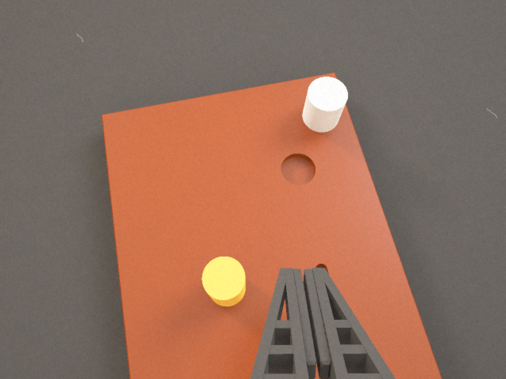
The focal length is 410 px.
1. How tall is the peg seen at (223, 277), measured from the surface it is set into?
1.1 inches
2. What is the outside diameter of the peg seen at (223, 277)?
0.7 inches
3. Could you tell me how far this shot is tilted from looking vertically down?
21 deg
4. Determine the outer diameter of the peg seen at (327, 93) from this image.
0.8 inches
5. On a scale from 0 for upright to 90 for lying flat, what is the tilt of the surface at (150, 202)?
90 deg
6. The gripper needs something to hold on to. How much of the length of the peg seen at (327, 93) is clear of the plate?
0.8 inches
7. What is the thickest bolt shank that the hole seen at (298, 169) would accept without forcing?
0.7 inches
